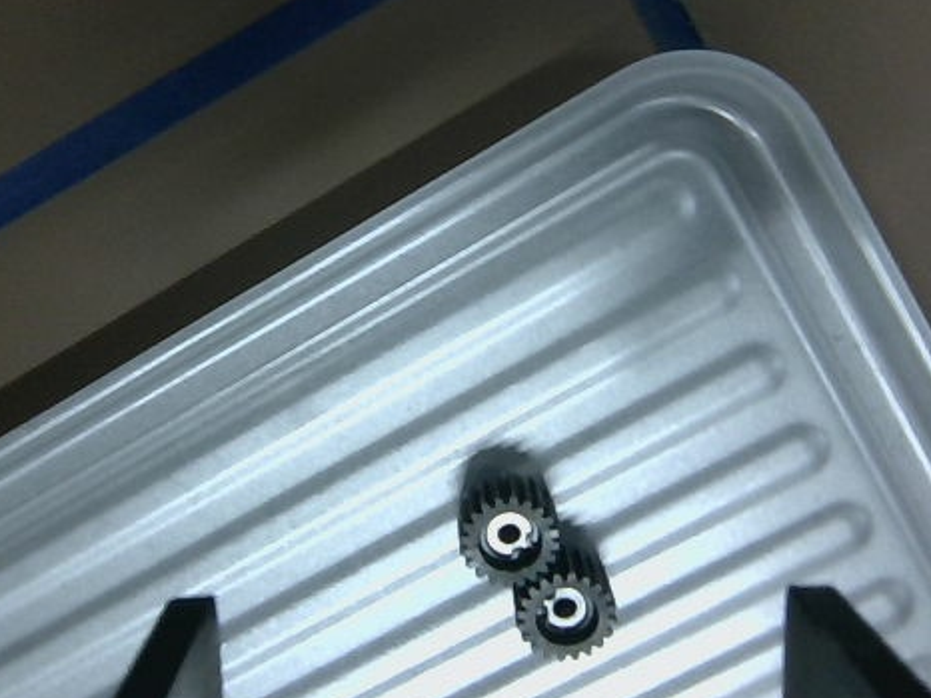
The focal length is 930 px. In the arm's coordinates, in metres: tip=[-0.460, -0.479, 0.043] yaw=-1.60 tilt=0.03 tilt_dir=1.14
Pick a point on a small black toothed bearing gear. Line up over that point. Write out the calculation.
Small black toothed bearing gear: at (510, 537)
Going straight down, the gripper lands at: (489, 534)
Offset right in the picture ≈ 0.005 m
Offset up in the picture ≈ -0.002 m
Picture right, in the arm's axes = (cos(yaw), sin(yaw)) = (cos(-1.60), sin(-1.60)) = (-0.029, -1.000)
Picture up, in the arm's axes = (-sin(yaw), cos(yaw)) = (1.000, -0.029)
Move = offset right × picture right + offset up × picture up = 0.005 × (-0.029, -1.000) + (-0.002) × (1.000, -0.029) = (-0.002, -0.005) m
Target = tip + move = (-0.460, -0.479) + (-0.002, -0.005) = (-0.462, -0.484) m
Length of the move = √((-0.002)² + (-0.005)²) = 0.005 m
Lined up before the move (within 0.02 m)? 0.005 < 0.02, so yes
